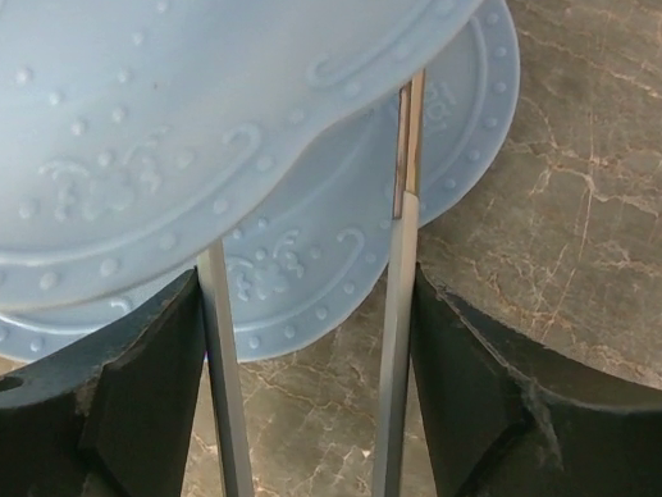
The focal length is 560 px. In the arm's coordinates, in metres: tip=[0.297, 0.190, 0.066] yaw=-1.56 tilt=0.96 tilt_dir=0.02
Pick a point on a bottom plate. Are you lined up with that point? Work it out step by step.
Bottom plate: at (306, 247)
Spot straight below the gripper: (310, 275)
Offset right in the picture ≈ -0.001 m
Offset up in the picture ≈ 0.010 m
Picture right, in the arm's axes = (cos(yaw), sin(yaw)) = (cos(-1.56), sin(-1.56)) = (0.011, -1.000)
Picture up, in the arm's axes = (-sin(yaw), cos(yaw)) = (1.000, 0.011)
Move = offset right × picture right + offset up × picture up = -0.001 × (0.011, -1.000) + 0.010 × (1.000, 0.011) = (0.010, 0.001) m
Target = tip + move = (0.297, 0.190) + (0.010, 0.001) = (0.307, 0.191) m
Length of the move = √(0.010² + 0.001²) = 0.010 m
Lined up (within 0.02 m)? 0.010 < 0.02, so yes
